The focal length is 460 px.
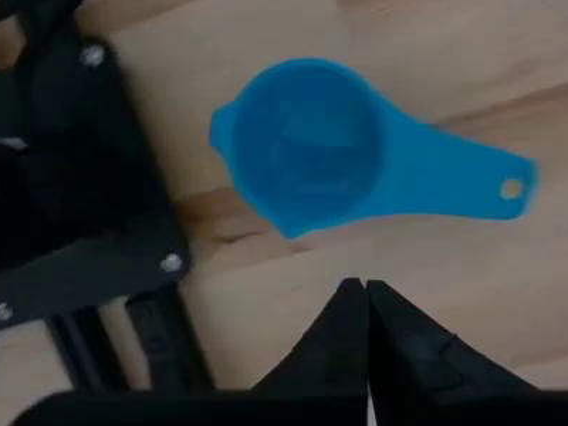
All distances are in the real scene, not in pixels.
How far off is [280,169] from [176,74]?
0.084m

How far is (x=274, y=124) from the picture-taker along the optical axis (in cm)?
20.8

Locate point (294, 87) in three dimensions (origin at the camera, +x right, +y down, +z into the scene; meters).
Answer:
(0.005, -0.054, 0.199)

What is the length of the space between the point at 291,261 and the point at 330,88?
0.100 m

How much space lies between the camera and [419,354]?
0.067 m

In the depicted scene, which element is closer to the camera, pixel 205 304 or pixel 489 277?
pixel 489 277

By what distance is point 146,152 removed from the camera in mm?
235

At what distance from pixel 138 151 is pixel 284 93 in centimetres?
8.2

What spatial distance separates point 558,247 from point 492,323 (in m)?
0.053

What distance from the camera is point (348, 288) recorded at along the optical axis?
0.098 metres

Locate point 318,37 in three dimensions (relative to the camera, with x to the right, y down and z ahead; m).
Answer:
(0.018, -0.086, 0.227)

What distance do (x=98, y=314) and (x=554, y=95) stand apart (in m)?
0.275

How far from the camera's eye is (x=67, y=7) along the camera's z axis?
0.247m

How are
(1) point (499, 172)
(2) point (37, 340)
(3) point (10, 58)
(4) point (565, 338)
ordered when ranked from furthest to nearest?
(2) point (37, 340) → (3) point (10, 58) → (4) point (565, 338) → (1) point (499, 172)

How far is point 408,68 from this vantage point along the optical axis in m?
0.220

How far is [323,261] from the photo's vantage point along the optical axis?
0.251 metres

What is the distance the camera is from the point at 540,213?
0.721ft

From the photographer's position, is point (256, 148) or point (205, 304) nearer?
point (256, 148)

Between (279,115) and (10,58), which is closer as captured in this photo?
(279,115)

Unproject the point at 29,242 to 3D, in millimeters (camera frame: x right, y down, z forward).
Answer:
(-104, 12, 199)

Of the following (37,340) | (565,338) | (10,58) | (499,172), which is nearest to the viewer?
(499,172)

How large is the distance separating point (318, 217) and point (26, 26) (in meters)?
0.179

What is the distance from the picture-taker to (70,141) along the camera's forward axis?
0.766 feet
